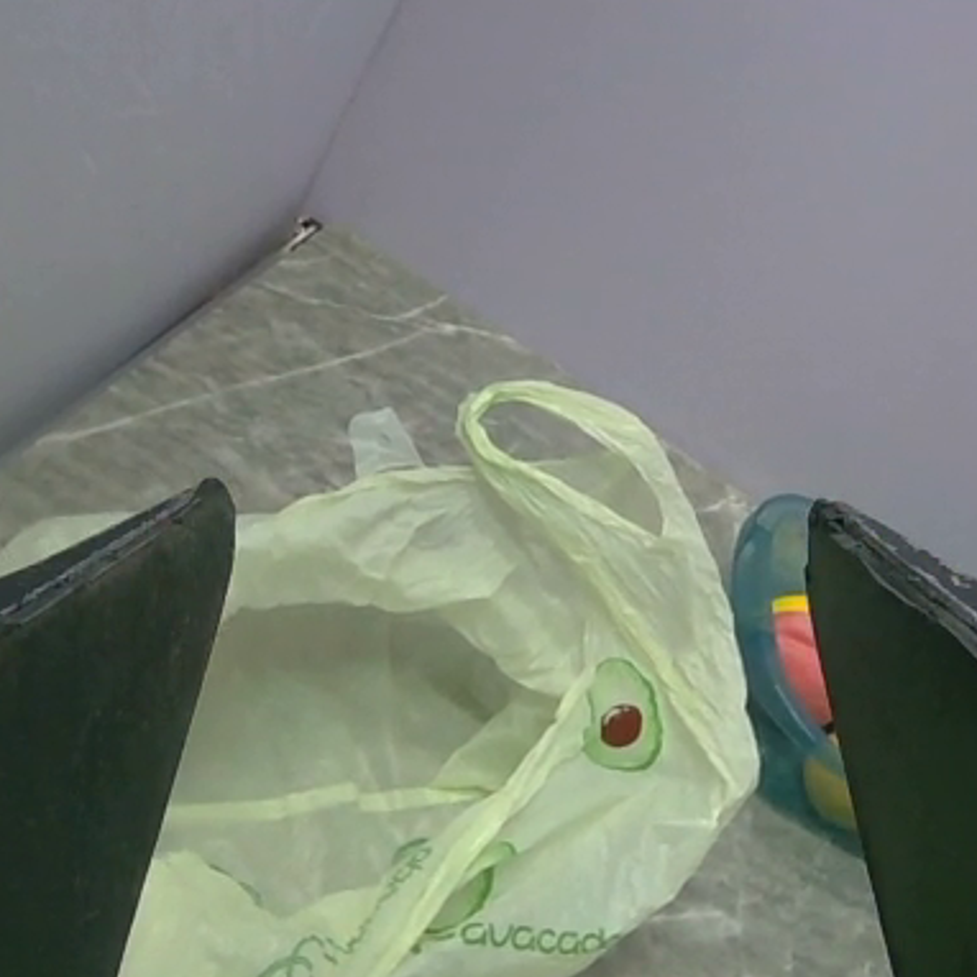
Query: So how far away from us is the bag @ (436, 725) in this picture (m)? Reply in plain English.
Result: Estimated at 0.543 m.
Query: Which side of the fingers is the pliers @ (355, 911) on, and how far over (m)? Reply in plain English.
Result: No pliers in view, so I can't say.
